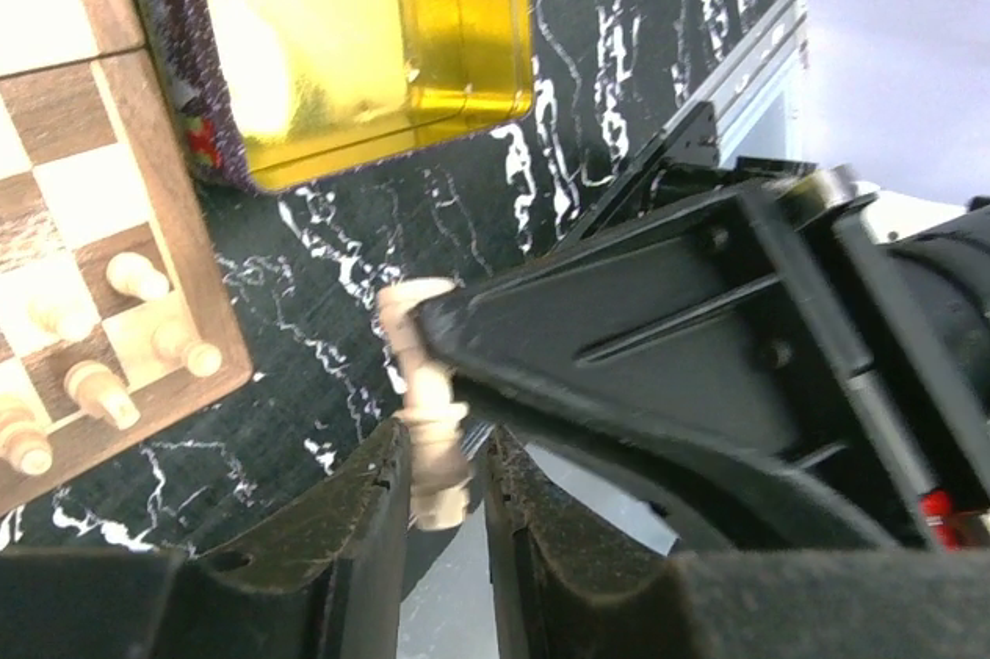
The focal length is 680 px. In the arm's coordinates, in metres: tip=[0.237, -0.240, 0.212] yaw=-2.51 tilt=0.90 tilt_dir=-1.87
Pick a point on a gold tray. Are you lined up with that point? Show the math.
Gold tray: at (367, 55)
Spot straight below the gripper: (142, 284)
Error right in the picture: about 0.137 m
Error up in the picture: about 0.082 m
Picture right, in the arm's axes = (cos(yaw), sin(yaw)) = (cos(-2.51), sin(-2.51)) = (-0.807, -0.590)
Picture up, in the arm's axes = (-sin(yaw), cos(yaw)) = (0.590, -0.807)
Move = error right * picture right + error up * picture up = 0.137 * (-0.807, -0.590) + 0.082 * (0.590, -0.807) = (-0.062, -0.147) m
Target = tip + move = (0.237, -0.240) + (-0.062, -0.147) = (0.175, -0.387) m
Length of the move = sqrt((-0.062)^2 + (-0.147)^2) = 0.160 m
Lined up (within 0.02 m)? 0.160 >= 0.02, so no
